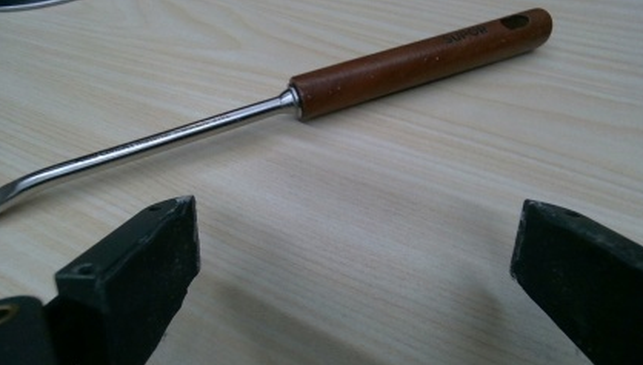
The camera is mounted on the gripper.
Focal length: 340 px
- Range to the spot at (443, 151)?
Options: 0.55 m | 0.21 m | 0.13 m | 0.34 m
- 0.13 m
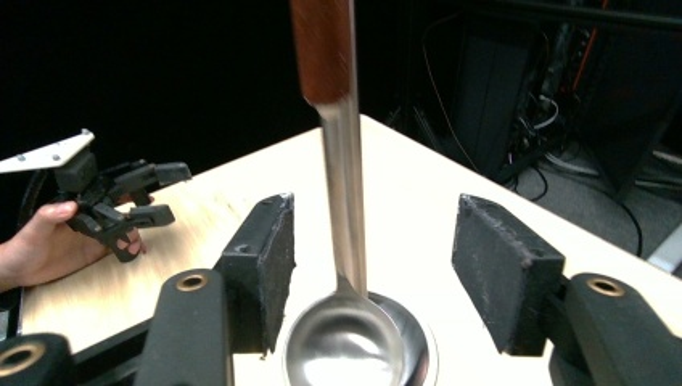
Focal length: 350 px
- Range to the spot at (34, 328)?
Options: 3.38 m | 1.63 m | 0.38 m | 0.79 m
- 0.38 m
